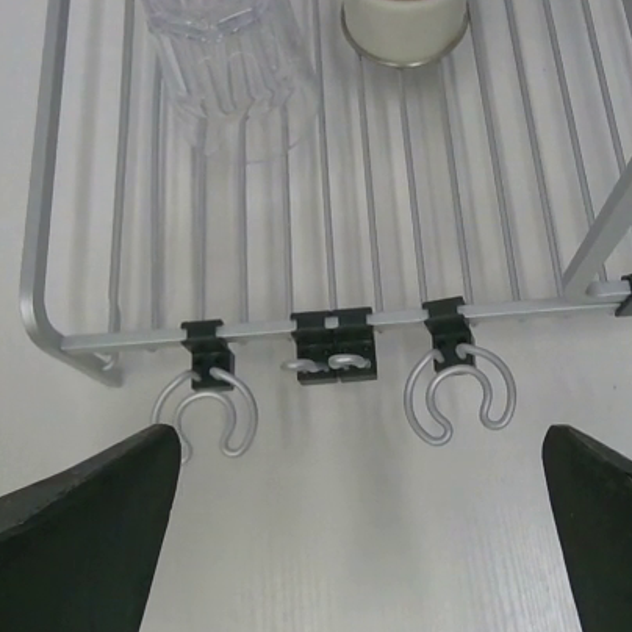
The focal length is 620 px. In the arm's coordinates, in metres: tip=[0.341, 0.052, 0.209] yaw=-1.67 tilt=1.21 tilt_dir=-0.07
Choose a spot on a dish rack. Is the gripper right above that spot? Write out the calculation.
Dish rack: at (614, 152)
Going straight down, the gripper lands at: (386, 509)
Gap right in the image ≈ 0.145 m
Gap up in the image ≈ 0.218 m
Image right, in the arm's axes = (cos(yaw), sin(yaw)) = (cos(-1.67), sin(-1.67)) = (-0.099, -0.995)
Image up, in the arm's axes = (-sin(yaw), cos(yaw)) = (0.995, -0.099)
Move = gap right · image right + gap up · image up = 0.145 · (-0.099, -0.995) + 0.218 · (0.995, -0.099) = (0.203, -0.166) m
New position = tip + move = (0.341, 0.052) + (0.203, -0.166) = (0.544, -0.114) m
Distance to move = √(0.203² + (-0.166)²) = 0.262 m
Lined up (within 0.02 m)? 0.262 ≥ 0.02, so no
